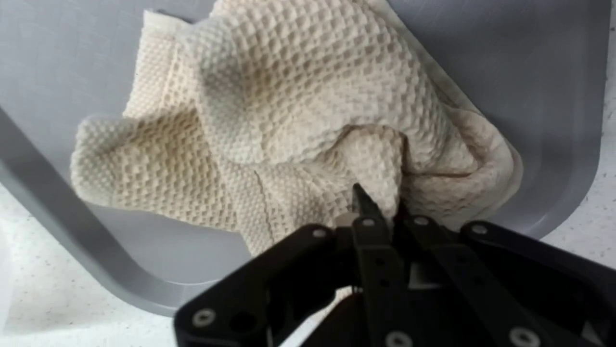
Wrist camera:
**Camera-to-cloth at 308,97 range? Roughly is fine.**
0.14 m

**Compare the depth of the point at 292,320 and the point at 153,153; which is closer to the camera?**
the point at 292,320

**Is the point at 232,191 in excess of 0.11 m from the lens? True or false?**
true

